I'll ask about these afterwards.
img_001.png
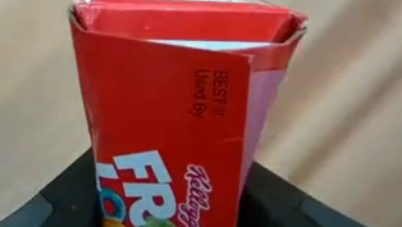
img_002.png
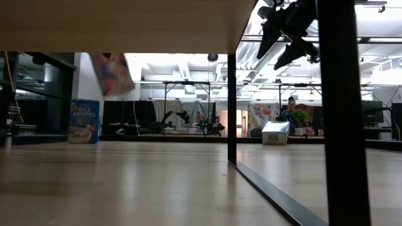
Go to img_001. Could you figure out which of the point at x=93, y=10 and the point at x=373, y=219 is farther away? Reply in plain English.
Probably the point at x=373, y=219.
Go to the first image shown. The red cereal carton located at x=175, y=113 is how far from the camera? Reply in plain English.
Somewhere near 6.5 centimetres.
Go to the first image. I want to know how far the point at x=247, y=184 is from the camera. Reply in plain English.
It's roughly 8.3 centimetres from the lens.
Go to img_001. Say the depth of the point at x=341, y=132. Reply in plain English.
Estimated at 38.7 centimetres.
